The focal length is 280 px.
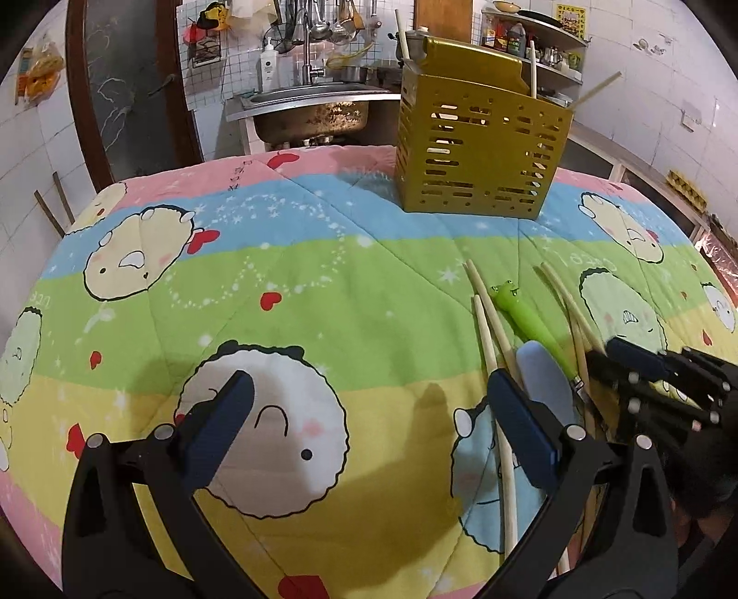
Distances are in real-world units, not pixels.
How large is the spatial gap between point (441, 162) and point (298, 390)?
207 millimetres

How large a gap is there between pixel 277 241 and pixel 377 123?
105.0 centimetres

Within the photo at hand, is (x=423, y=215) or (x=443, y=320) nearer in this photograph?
(x=443, y=320)

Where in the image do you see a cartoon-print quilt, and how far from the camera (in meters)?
(286,276), 0.189 meters

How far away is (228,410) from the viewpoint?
0.280ft

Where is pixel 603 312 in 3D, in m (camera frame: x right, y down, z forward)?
(0.189, 0.015, 0.173)

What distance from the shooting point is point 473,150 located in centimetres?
20.9

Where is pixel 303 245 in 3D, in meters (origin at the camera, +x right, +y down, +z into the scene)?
(-0.049, -0.036, 0.210)

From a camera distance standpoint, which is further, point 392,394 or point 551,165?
point 551,165

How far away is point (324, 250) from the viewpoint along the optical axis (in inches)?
8.12

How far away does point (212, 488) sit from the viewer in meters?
0.097

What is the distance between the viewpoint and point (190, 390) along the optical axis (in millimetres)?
131

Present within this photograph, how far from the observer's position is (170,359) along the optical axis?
0.141 m

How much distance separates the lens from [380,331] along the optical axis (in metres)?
0.164

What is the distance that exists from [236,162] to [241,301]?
0.825 ft

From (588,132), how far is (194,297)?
182.7 centimetres

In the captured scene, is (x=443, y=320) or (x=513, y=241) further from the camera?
(x=513, y=241)

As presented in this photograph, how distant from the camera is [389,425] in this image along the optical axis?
0.418 ft
